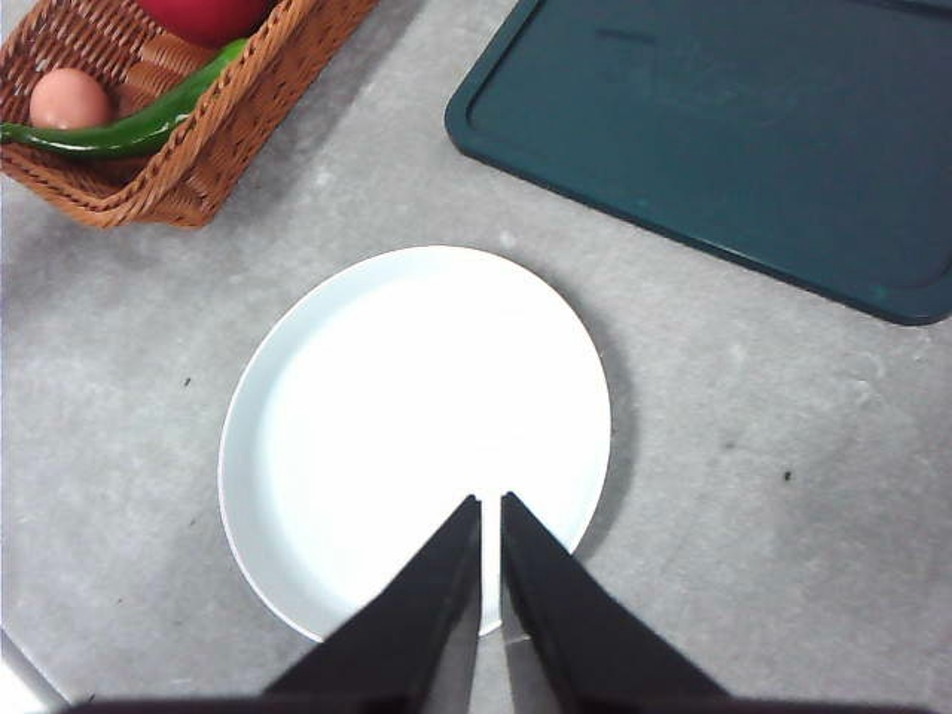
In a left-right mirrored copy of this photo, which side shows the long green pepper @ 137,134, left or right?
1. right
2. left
1.
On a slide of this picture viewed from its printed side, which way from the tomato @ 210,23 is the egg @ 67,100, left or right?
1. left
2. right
1.
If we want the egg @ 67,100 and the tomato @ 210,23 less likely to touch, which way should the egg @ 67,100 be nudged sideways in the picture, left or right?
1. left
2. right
1.
